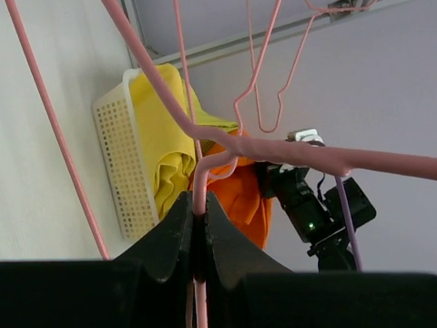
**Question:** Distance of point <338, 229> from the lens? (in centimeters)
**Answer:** Approximately 55 cm

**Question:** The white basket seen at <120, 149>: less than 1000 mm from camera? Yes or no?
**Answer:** Yes

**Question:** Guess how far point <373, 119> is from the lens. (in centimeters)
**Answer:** Approximately 78 cm

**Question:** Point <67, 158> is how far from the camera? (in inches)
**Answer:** Approximately 22 in

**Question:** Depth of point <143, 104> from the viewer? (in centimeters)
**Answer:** Approximately 60 cm

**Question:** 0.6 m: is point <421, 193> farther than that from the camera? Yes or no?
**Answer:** Yes

